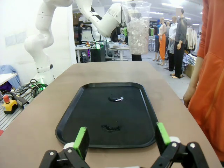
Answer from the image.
[INFO] farther of pixel [20, 41] and the tray @ [105, 116]: pixel [20, 41]
[INFO] farther of pixel [132, 127] and pixel [171, 48]: pixel [171, 48]
[INFO] farther of pixel [14, 57] and pixel [63, 95]: pixel [14, 57]
[INFO] farther of pixel [43, 144] and pixel [85, 134]: pixel [43, 144]
[INFO] measured distance the tray @ [105, 116] to pixel [171, 48]: 3.379 meters
[INFO] real distance pixel [20, 41] to pixel [132, 127]: 2.357 meters
